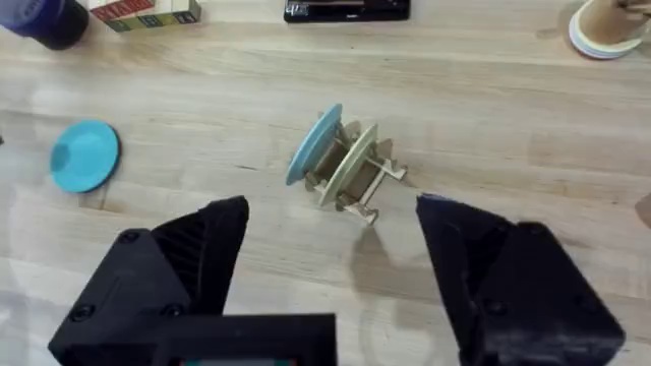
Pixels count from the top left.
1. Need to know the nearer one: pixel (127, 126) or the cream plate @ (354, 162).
Looks like the cream plate @ (354, 162).
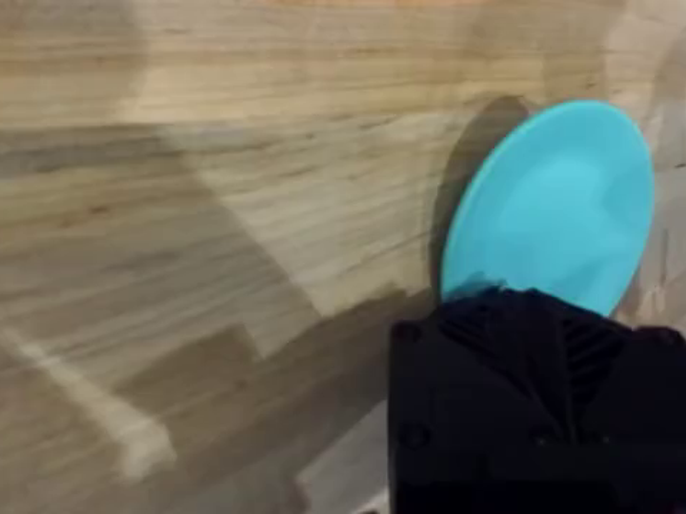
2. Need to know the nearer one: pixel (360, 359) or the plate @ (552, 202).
Looks like pixel (360, 359).
